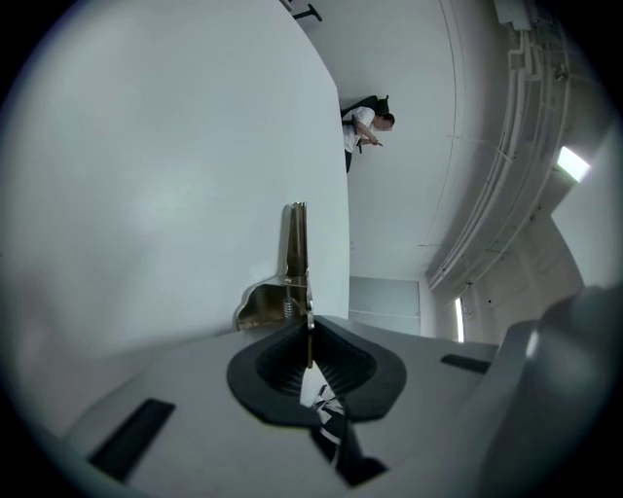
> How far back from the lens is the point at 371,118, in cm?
Roughly 123.4cm.
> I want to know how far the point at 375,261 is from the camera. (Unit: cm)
Roughly 384.1cm.
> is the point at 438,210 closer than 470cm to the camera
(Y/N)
Y.
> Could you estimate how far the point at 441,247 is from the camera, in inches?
Roughly 110.4in.
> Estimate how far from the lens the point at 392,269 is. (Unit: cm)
Roughly 391.9cm.
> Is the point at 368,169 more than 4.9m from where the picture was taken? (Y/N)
N.
